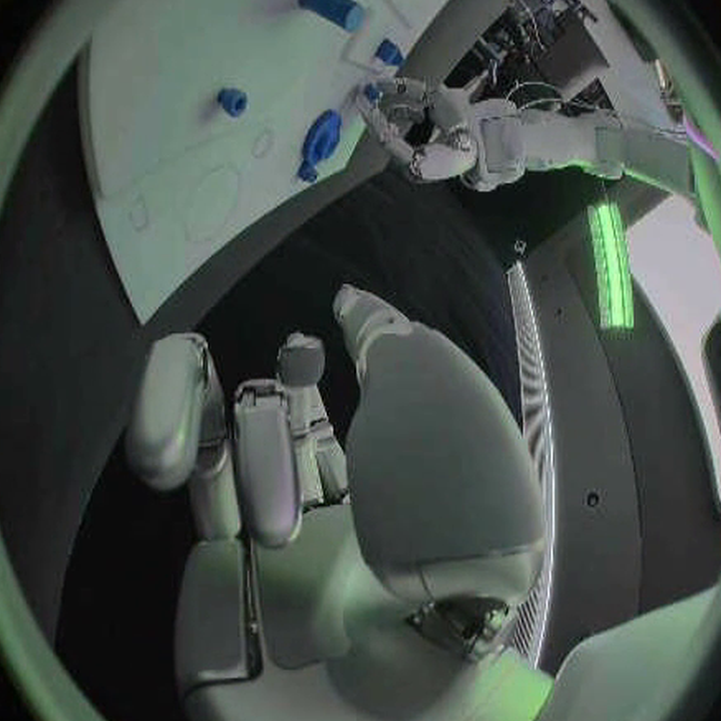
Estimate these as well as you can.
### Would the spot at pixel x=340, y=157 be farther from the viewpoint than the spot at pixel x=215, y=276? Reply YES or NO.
YES

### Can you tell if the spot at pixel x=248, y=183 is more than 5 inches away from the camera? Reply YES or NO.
YES

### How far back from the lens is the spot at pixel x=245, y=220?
Approx. 8.5 inches

